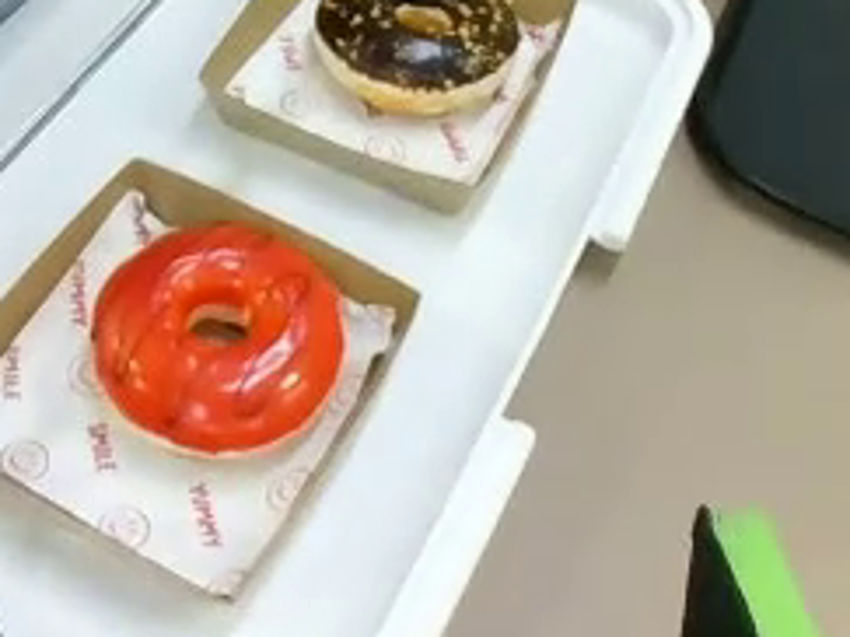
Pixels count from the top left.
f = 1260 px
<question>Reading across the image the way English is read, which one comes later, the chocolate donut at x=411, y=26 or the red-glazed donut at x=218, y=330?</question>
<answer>The chocolate donut</answer>
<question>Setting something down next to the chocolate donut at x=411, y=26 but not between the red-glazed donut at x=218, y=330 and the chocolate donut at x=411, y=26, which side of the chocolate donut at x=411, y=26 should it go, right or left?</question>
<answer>Right</answer>
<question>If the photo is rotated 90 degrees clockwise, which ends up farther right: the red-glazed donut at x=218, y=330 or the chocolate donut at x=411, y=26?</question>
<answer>The chocolate donut</answer>
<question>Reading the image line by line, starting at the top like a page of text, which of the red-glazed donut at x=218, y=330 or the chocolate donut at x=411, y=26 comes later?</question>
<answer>The red-glazed donut</answer>
